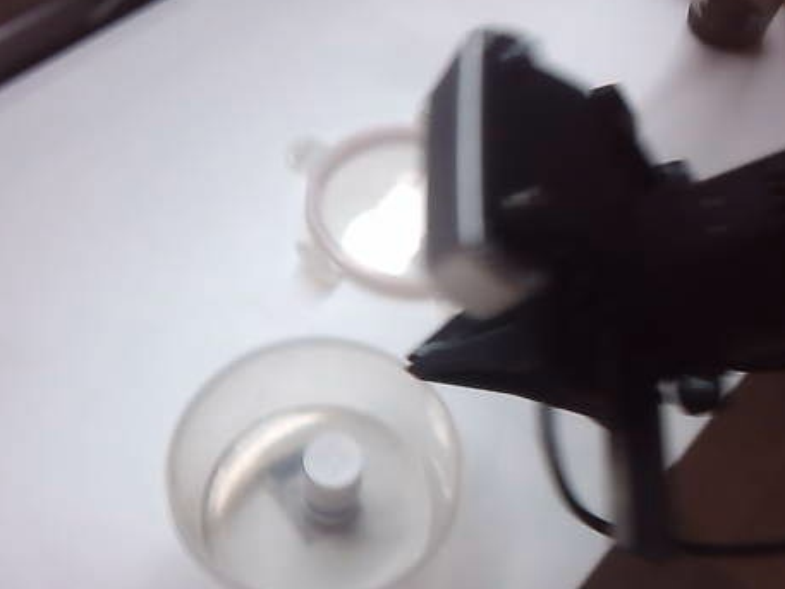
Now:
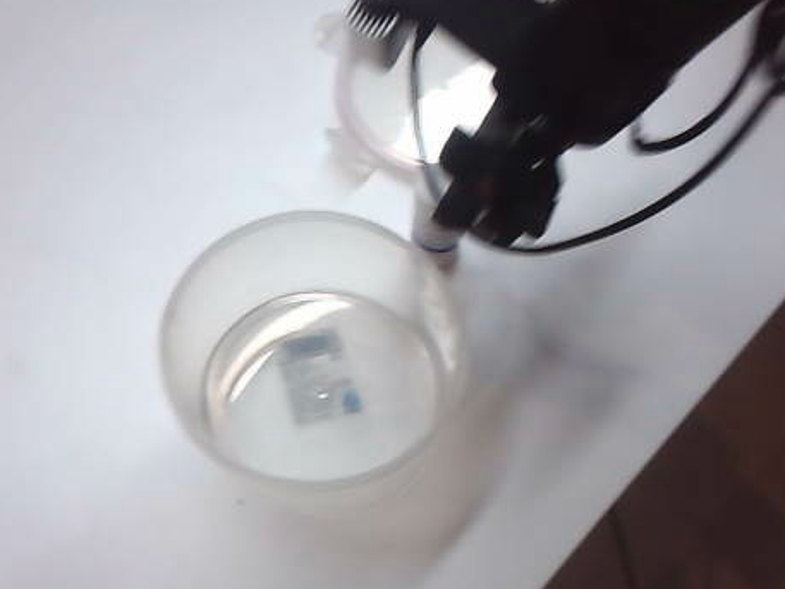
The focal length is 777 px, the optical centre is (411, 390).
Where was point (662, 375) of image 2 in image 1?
hidden
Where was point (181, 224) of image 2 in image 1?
[177, 344]
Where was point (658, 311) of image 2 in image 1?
hidden
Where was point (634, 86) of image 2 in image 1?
moved
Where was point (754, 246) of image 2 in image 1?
hidden
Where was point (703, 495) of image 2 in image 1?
[672, 576]
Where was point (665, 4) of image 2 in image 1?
moved
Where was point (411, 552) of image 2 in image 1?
out of view
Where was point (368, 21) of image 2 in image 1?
moved
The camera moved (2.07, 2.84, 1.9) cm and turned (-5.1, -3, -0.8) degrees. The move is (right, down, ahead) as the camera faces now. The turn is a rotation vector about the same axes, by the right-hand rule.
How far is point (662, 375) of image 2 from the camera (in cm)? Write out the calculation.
Match in image 1: hidden, so can't triangulate
Depth by eye: about 48.0 cm
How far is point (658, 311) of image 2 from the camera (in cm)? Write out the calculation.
Match in image 1: hidden, so can't triangulate
Depth by eye: about 49.6 cm
